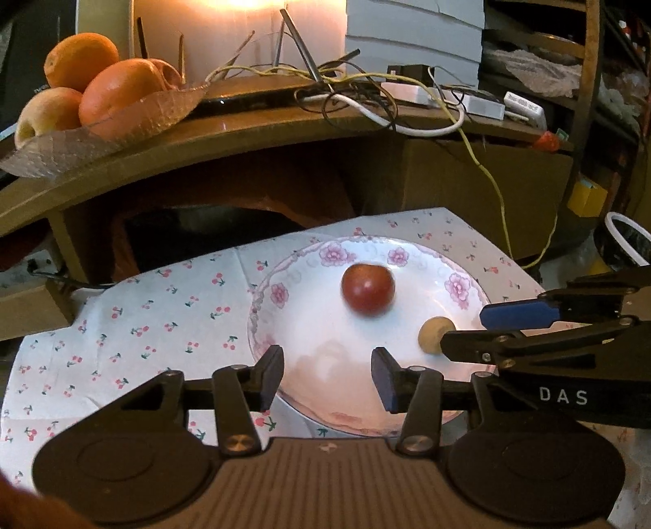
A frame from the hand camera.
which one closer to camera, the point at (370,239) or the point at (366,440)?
The point at (366,440).
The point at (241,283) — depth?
28.0 centimetres.
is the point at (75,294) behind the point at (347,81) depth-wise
Nope.
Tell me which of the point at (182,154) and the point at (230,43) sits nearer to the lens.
The point at (182,154).
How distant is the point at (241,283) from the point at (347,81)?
31.8 centimetres.
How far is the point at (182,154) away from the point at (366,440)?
25.6 centimetres.
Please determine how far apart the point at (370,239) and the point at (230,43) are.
53.9 centimetres.
